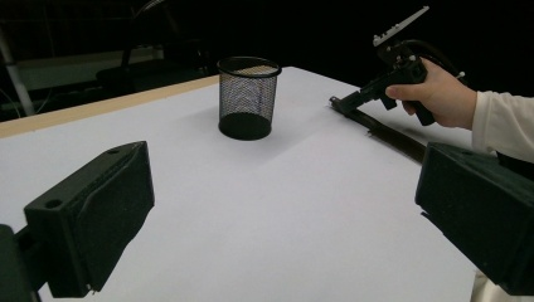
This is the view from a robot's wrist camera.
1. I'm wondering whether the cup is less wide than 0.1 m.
Yes
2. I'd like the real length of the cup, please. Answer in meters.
0.127 m
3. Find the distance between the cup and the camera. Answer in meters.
0.384 m
